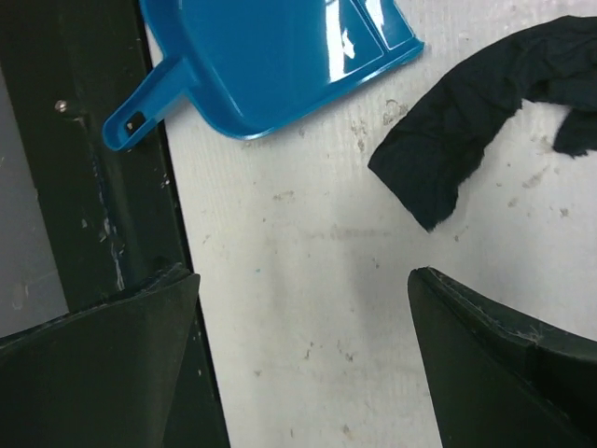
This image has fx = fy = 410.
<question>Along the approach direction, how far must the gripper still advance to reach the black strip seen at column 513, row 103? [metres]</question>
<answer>0.063 metres</answer>
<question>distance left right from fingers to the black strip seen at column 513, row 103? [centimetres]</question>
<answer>Right 8.8 centimetres</answer>
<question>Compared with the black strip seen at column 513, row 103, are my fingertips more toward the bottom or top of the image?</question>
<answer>Bottom</answer>
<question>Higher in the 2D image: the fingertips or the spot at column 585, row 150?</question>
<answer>The spot at column 585, row 150</answer>
